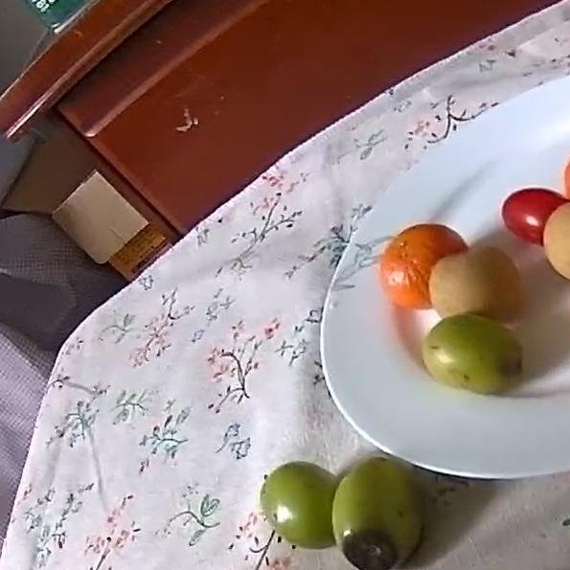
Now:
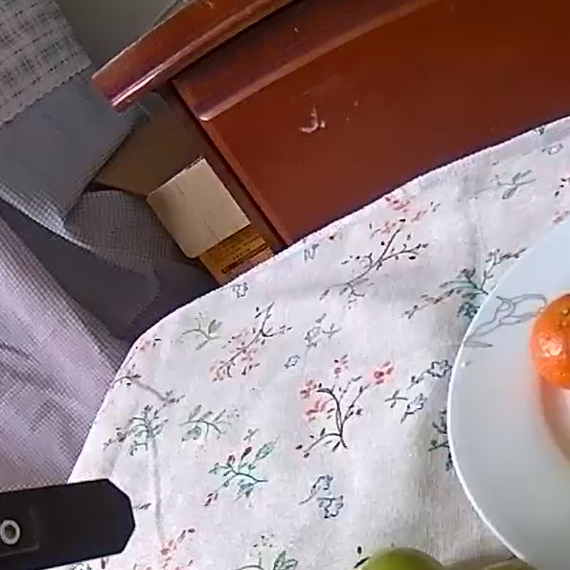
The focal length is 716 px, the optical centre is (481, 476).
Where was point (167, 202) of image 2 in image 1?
[71, 216]
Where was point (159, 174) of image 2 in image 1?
[59, 192]
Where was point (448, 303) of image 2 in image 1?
[321, 258]
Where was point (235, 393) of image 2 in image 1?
[152, 373]
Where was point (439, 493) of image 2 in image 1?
[324, 418]
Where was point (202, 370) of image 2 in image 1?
[122, 359]
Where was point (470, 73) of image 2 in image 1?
[319, 52]
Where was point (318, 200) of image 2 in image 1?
[203, 189]
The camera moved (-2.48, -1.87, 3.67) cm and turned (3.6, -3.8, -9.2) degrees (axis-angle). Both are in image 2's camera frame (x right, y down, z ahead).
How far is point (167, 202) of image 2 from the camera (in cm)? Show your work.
Same point in image 1: (71, 216)
Lens distortion: too large to triangulate
Estimated depth ≈ 51.5 cm
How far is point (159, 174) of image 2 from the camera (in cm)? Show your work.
Same point in image 1: (59, 192)
Lens distortion: too large to triangulate
Estimated depth ≈ 55.0 cm
